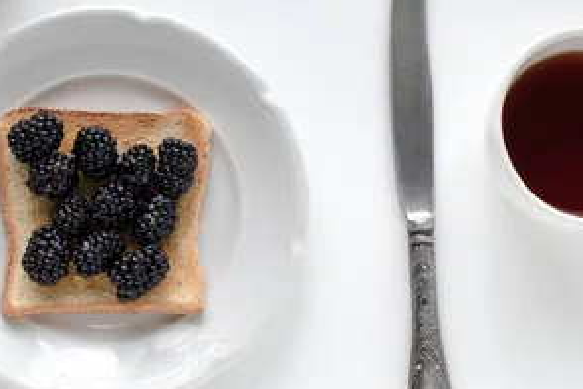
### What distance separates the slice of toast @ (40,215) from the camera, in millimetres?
872 millimetres.

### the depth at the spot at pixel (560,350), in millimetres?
884 millimetres.

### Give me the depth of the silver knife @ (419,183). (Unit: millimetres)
875 millimetres.

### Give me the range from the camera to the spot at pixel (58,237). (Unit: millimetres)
849 millimetres.

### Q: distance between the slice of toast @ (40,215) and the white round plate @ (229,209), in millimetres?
92 millimetres.

